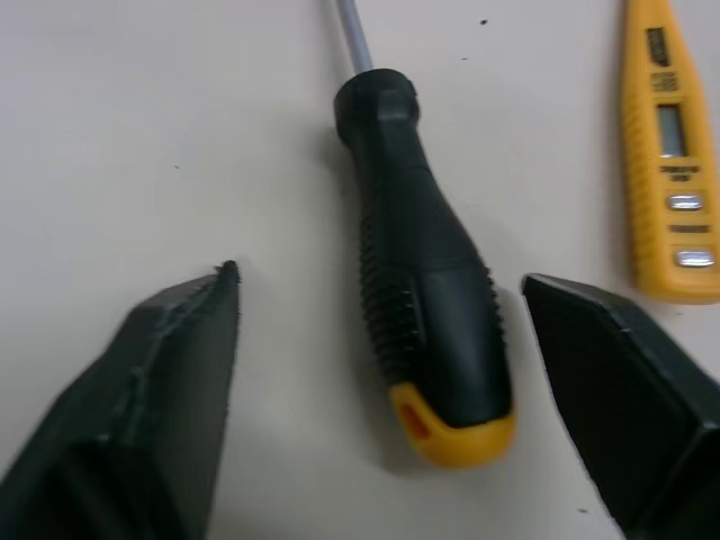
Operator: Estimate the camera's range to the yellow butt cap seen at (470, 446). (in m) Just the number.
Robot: 0.075
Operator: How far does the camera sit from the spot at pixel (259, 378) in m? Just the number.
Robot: 0.091
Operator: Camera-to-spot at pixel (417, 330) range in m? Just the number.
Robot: 0.080
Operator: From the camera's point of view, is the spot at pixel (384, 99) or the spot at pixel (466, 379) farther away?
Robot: spot at pixel (384, 99)
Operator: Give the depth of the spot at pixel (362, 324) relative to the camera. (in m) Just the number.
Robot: 0.099
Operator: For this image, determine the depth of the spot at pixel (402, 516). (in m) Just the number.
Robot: 0.084
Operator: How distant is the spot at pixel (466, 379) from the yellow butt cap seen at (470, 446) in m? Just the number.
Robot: 0.011
